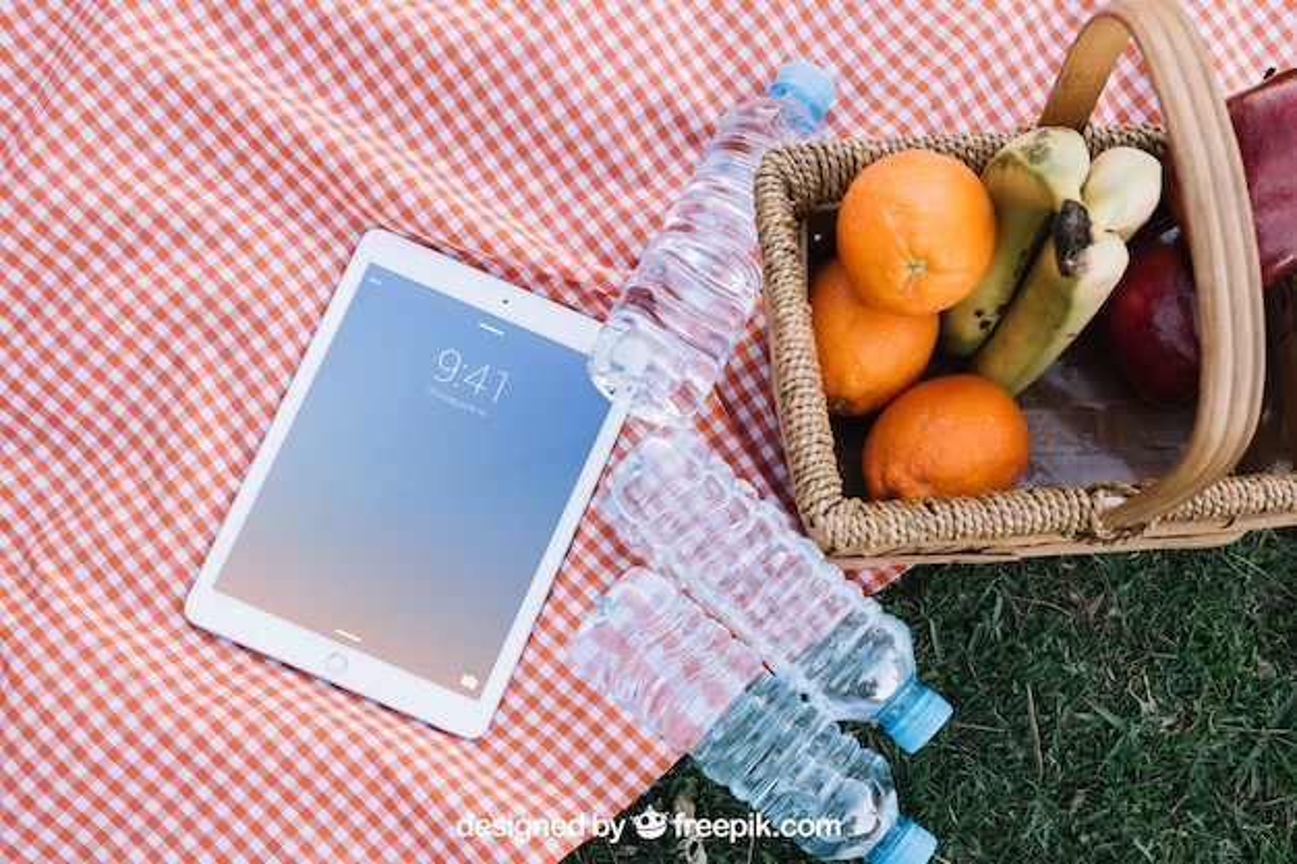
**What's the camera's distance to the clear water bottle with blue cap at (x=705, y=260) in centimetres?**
The distance from the camera to the clear water bottle with blue cap at (x=705, y=260) is 104.5 centimetres.

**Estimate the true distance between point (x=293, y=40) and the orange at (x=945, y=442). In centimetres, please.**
Point (x=293, y=40) and the orange at (x=945, y=442) sit about 42.3 centimetres from each other.

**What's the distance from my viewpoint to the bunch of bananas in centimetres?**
Looking through the camera, the bunch of bananas is about 89.3 centimetres away.

